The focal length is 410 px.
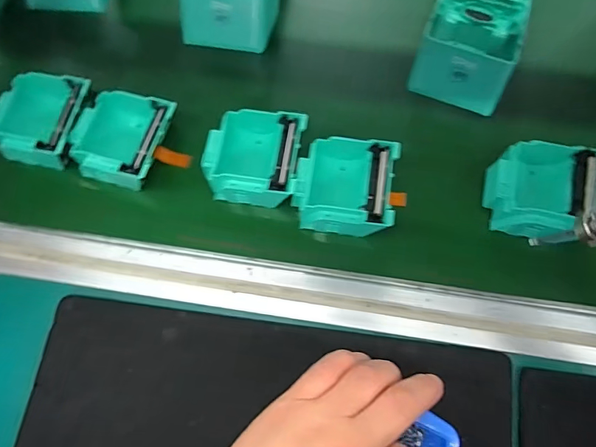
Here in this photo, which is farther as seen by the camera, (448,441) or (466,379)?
(466,379)

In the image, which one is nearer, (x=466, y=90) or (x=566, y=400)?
(x=566, y=400)

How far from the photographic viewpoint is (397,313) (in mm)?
324

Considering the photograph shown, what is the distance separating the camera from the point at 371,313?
324 mm

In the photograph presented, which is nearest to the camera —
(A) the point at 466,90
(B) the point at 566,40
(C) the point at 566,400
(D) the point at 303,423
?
(D) the point at 303,423

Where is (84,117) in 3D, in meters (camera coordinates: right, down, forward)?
(-0.181, -0.090, 0.363)

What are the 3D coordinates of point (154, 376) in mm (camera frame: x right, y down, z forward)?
(-106, 114, 312)

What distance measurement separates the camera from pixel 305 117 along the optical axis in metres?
0.343

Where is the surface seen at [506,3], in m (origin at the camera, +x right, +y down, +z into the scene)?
(0.204, -0.215, 0.393)

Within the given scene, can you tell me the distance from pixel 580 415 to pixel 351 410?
0.181 m

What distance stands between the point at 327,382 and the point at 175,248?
7.28 inches

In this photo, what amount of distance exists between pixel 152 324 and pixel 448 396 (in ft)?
0.746

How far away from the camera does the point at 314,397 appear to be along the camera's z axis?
0.227 metres

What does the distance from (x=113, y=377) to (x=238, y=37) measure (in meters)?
0.307

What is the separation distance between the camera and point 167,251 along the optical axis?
353mm

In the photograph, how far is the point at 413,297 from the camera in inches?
12.92

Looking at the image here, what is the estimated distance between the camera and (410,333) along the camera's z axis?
31.4 centimetres

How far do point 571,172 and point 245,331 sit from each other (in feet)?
0.956

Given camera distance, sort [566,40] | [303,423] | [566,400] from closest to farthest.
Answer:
[303,423]
[566,400]
[566,40]

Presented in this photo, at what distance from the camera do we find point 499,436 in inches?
11.19

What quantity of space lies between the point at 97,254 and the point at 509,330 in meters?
0.336

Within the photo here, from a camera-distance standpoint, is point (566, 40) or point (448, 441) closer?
point (448, 441)

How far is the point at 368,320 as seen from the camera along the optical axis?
1.050ft
